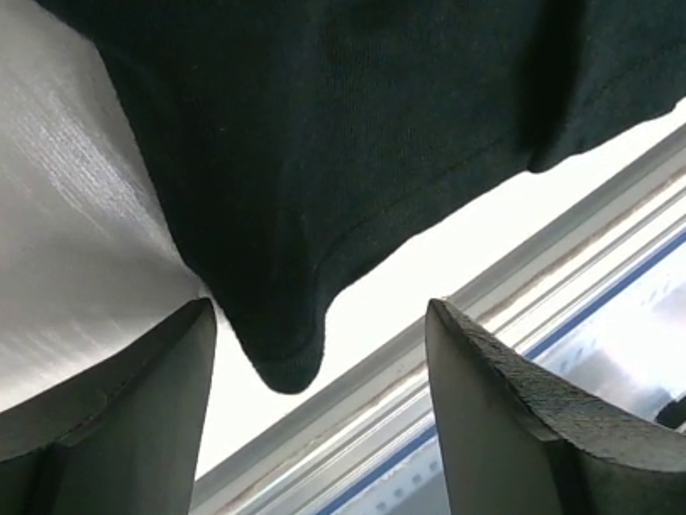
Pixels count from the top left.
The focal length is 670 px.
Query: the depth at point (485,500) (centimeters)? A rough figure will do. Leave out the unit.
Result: 10
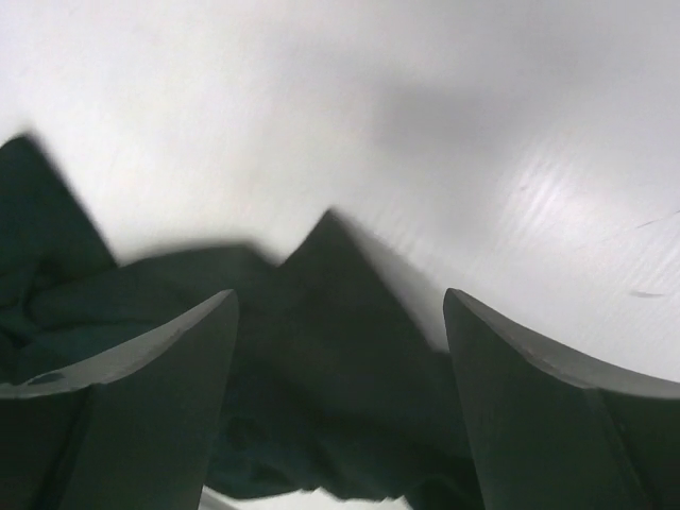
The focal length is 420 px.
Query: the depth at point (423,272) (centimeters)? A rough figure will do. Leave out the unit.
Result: 23
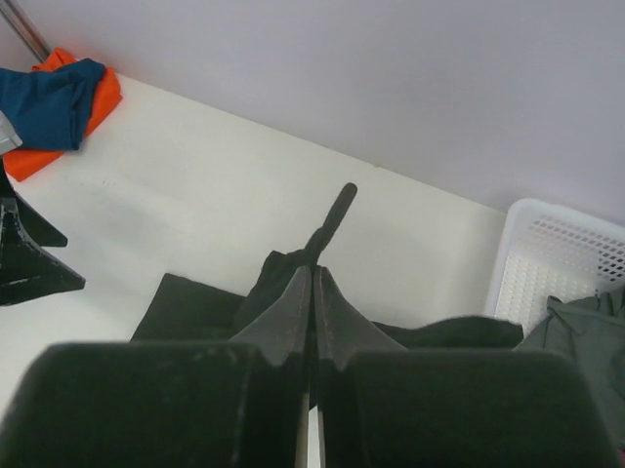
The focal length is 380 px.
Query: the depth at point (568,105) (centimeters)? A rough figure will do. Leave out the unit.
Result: 44
